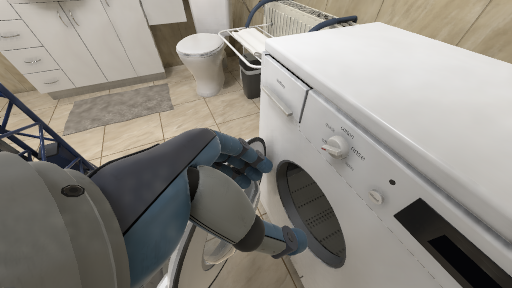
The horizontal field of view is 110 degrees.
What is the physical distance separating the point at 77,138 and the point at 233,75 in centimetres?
145.5

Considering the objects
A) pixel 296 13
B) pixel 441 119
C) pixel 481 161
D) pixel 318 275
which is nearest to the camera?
pixel 481 161

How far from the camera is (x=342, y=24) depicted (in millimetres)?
749

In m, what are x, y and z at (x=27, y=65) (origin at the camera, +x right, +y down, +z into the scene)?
(-1.754, -0.603, 1.395)

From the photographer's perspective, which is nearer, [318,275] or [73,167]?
[73,167]

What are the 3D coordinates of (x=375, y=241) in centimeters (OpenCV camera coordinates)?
(20.3, 16.6, 30.9)

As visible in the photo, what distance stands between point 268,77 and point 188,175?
43.6 centimetres

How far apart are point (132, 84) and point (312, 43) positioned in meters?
2.018

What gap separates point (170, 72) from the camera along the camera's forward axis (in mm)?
2045

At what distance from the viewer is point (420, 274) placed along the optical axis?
0.251 meters

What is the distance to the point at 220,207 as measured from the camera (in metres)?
0.077

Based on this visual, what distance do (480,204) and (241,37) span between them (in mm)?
994

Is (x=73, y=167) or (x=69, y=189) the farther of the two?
(x=73, y=167)

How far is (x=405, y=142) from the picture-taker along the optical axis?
0.220m

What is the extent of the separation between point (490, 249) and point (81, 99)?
7.931 feet

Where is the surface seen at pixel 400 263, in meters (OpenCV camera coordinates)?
(0.219, 0.181, 0.276)

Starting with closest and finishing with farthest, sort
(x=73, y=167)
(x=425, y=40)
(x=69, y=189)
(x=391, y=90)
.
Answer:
(x=69, y=189)
(x=391, y=90)
(x=73, y=167)
(x=425, y=40)

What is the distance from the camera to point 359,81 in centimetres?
30.6

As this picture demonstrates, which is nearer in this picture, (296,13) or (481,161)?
(481,161)

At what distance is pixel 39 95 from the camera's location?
1.704m

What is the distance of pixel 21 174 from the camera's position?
37 millimetres

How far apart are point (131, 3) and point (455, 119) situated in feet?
6.560

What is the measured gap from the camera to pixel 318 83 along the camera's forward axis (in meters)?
0.322
